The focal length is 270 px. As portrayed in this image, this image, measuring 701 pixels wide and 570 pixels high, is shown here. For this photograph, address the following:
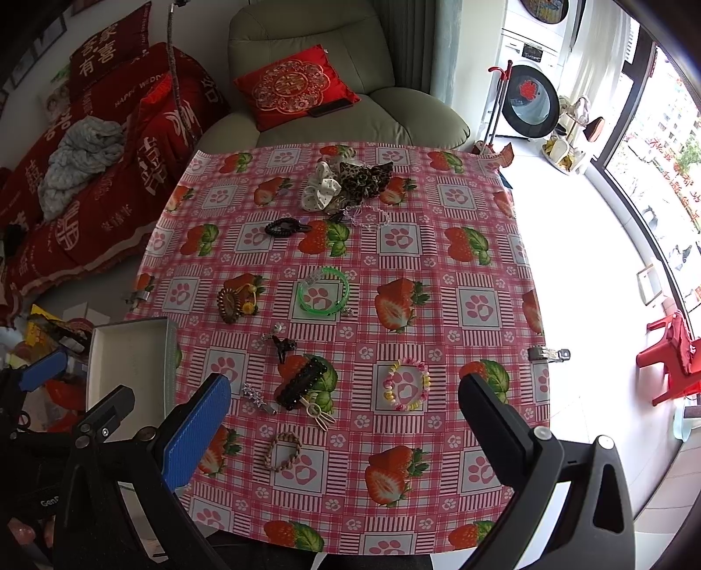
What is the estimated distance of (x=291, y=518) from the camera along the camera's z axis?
270 mm

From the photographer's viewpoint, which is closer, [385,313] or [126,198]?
[385,313]

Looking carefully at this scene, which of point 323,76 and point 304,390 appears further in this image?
point 323,76

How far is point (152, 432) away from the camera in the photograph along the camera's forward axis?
0.211 feet

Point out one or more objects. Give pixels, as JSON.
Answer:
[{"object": "bangle", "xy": [323, 293]}]

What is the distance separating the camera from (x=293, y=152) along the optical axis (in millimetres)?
575

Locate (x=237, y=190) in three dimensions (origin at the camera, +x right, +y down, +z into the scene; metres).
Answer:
(-0.235, -0.242, 0.532)

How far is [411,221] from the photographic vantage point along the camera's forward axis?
0.458 m

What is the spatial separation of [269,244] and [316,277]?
11.2cm

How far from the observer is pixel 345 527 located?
261 millimetres

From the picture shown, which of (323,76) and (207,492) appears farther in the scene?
(323,76)

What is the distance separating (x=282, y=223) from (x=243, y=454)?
38.2 cm

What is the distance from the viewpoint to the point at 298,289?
1.358 ft

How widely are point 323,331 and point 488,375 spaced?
9.86 inches

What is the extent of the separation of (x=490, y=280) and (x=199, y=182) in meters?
0.677

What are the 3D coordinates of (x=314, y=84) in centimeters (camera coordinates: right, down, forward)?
(-11.2, -84.5, 81.0)

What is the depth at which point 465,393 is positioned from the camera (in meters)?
0.099

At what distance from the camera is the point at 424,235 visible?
0.442 meters
